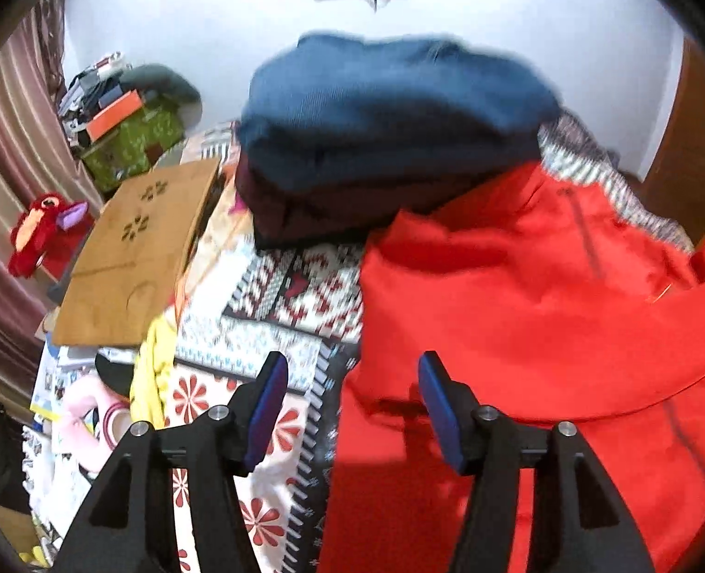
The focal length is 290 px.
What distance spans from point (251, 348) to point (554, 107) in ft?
0.94

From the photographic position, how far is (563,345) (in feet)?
0.56

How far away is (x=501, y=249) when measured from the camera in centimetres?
21.0

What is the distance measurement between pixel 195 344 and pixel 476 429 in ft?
0.68

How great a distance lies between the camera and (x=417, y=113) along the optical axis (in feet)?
0.45

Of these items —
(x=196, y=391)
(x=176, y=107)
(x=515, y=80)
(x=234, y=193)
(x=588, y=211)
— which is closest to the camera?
(x=515, y=80)

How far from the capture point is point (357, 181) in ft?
0.60

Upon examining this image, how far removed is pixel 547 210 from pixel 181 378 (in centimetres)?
40.5

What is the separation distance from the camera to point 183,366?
0.638ft

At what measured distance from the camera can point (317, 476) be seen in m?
0.16

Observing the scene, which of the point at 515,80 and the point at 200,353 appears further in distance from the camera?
the point at 200,353

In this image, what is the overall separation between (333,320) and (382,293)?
4.6 cm

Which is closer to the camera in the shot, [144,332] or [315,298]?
[315,298]

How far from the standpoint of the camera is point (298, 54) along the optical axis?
0.592 feet

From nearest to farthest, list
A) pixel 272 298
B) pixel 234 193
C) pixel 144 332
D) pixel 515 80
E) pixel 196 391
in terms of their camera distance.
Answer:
pixel 515 80 → pixel 196 391 → pixel 272 298 → pixel 144 332 → pixel 234 193

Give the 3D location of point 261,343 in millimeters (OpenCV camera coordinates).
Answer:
(-68, 42, 199)

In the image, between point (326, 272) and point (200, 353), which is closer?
point (200, 353)

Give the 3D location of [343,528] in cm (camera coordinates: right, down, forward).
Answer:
(-0.5, 15.1, 12.8)

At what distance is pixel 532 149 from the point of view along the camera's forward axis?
170 millimetres

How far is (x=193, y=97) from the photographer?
1.02 m

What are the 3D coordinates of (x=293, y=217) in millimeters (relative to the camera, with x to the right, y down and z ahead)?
(-44, -52, 204)

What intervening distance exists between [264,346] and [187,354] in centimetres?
7.1

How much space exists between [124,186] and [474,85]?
82.9 centimetres
